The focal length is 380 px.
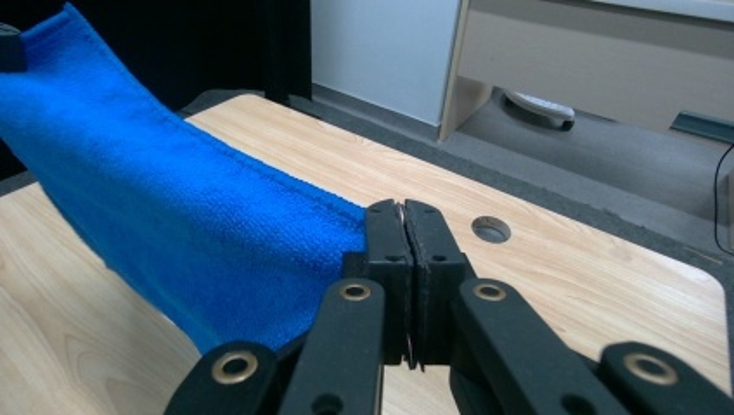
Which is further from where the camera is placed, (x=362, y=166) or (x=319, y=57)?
(x=319, y=57)

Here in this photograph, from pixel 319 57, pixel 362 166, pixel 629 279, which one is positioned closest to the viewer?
pixel 629 279

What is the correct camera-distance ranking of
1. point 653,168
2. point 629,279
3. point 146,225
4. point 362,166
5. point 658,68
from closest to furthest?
point 146,225, point 629,279, point 362,166, point 658,68, point 653,168

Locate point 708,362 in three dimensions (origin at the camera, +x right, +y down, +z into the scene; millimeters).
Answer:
(324, 147, 354)

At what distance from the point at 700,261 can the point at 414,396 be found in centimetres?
138.9

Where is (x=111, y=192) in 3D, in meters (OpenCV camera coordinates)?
(-0.118, -0.007, 0.173)

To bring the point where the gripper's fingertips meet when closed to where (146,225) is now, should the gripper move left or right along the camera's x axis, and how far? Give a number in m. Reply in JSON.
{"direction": "left", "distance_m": 0.108}

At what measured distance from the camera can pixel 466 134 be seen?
1.797 meters

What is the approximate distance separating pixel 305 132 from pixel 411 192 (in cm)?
23.1

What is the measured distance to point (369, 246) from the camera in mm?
86

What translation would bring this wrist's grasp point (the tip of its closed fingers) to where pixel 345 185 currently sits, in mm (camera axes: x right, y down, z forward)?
(-39, -37, 428)

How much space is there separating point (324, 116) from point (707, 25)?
1.438 meters

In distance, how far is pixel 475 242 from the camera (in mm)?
462

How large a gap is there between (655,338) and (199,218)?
43.7 cm

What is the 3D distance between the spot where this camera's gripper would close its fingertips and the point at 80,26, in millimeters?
242

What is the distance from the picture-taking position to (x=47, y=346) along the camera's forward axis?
0.343 meters

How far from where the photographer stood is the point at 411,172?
0.570 metres

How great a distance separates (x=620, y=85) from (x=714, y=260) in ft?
2.152

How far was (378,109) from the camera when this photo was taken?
186.4cm

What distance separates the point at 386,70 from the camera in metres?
1.722

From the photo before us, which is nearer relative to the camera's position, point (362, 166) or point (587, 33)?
point (362, 166)

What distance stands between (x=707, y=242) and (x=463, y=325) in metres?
1.697

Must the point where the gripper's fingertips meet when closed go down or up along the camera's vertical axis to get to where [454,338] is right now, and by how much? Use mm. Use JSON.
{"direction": "down", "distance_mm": 20}

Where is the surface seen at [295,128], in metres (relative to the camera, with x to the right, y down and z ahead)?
(-0.124, -0.137, 0.657)

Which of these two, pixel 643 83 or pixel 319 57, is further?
pixel 319 57

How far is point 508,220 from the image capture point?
0.495 meters

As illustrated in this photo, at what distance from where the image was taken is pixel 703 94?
1.137 meters
